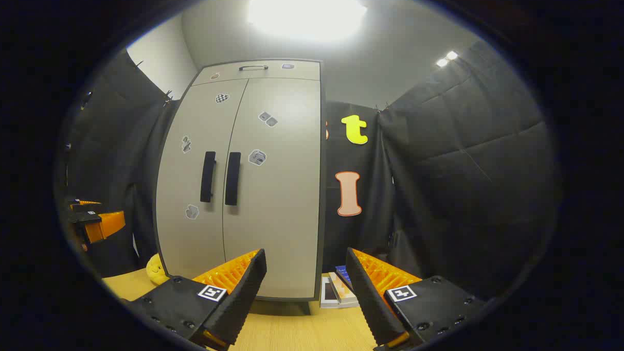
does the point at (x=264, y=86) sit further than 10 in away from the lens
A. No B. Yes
B
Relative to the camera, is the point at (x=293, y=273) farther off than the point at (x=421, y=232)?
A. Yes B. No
B
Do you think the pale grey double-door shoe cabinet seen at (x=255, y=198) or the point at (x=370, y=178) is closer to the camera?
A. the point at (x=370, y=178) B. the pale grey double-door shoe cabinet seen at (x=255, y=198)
B
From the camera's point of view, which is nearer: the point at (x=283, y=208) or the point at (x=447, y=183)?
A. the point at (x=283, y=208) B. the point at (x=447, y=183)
A
